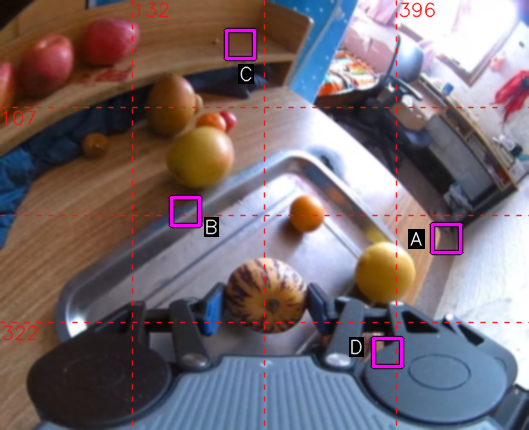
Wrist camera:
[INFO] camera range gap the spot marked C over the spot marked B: 9 cm
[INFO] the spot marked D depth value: 6 cm
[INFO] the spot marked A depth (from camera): 156 cm
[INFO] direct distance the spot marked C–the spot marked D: 39 cm
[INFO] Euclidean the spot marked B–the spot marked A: 203 cm
